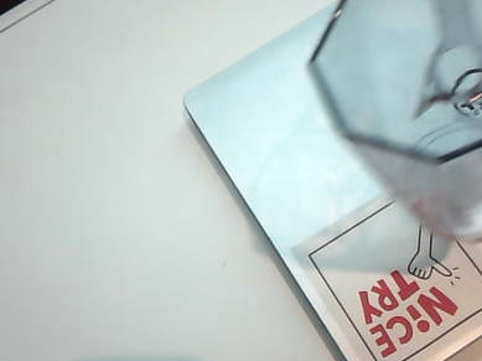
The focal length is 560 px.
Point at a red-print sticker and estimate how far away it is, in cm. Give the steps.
Pixel: (408, 284)
Endpoints: (365, 217), (445, 341)
Apparent size = sqrt((445 - 365)**2 + (341 - 217)**2) = 148 px
Real size ~ 8.1 cm
Distance = focal length * real size / apparent size = 560 * 8.1 / 148 = 30.6 cm
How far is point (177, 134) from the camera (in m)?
0.39
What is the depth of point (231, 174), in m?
0.36
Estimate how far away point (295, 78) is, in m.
0.37
